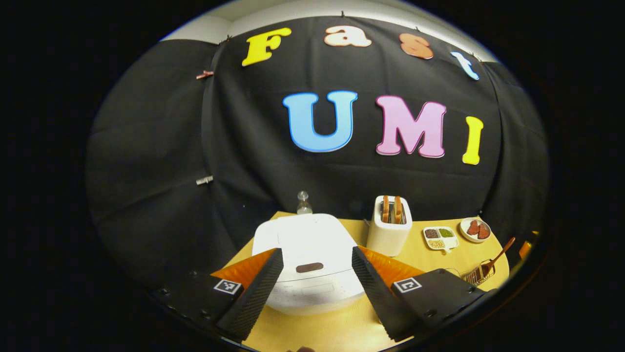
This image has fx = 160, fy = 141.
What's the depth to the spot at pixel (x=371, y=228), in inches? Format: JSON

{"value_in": 19.0}

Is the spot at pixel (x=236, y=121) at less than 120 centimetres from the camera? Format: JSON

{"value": true}

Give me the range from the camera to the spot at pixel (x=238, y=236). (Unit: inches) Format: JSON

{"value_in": 33.2}

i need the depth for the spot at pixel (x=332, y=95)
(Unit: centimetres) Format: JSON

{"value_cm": 57.2}

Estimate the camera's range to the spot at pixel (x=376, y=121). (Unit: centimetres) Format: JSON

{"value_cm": 57.4}

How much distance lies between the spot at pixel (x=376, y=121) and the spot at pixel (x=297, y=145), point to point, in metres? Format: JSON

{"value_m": 0.367}

